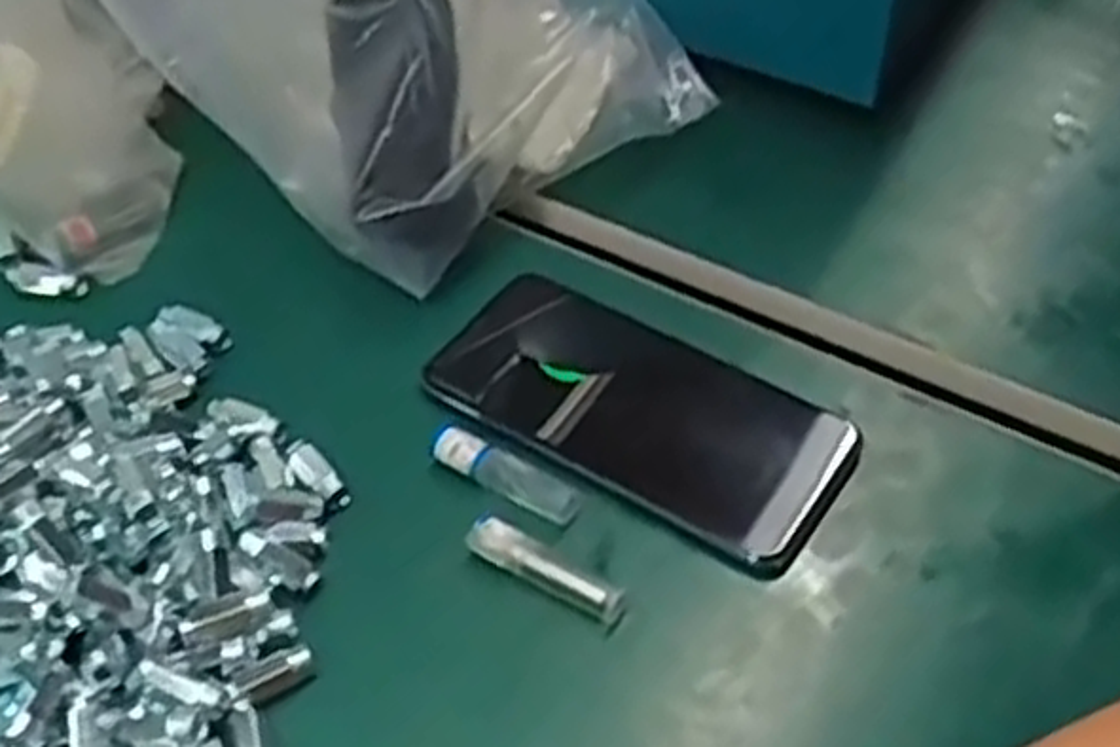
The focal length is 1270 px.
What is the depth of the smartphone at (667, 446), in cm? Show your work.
Edge pixels: (474, 317), (827, 510)
Actual span across the view ≈ 14.9 cm
Apparent span = sqrt((827 - 474)^2 + (510 - 317)^2) = 402 px
Distance = focal length * actual span / apparent span = 1270 * 14.9 / 402 = 47.1 cm
